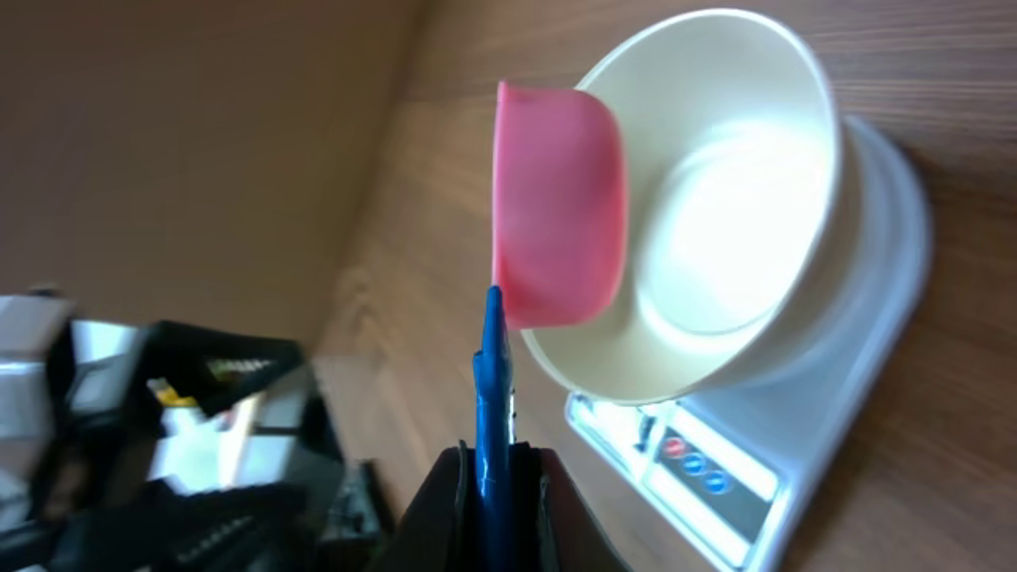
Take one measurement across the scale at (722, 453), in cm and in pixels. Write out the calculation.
Real size: about 18.7 cm
Opposite edges: (651, 503), (929, 225)
Size in the image = sqrt((929 - 651)^2 + (503 - 225)^2) = 393 px
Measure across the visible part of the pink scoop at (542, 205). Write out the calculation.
Real size: about 3.4 cm
Opposite edges: (494, 205), (625, 205)
Size in the image = 625 - 494 = 131 px
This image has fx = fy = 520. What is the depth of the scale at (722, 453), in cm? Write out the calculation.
Depth = focal length * real size / size in the image = 520 * 18.7 / 393 = 24.7 cm
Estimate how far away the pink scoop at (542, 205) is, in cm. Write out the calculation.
Depth = focal length * real size / size in the image = 520 * 3.4 / 131 = 13.5 cm
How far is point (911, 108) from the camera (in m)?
0.23
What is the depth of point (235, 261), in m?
0.89
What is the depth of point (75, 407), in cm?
23.0
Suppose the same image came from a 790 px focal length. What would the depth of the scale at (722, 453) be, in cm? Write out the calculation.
Depth = focal length * real size / size in the image = 790 * 18.7 / 393 = 37.6 cm
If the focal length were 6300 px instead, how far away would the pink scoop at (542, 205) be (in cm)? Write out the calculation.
Depth = focal length * real size / size in the image = 6300 * 3.4 / 131 = 163.5 cm
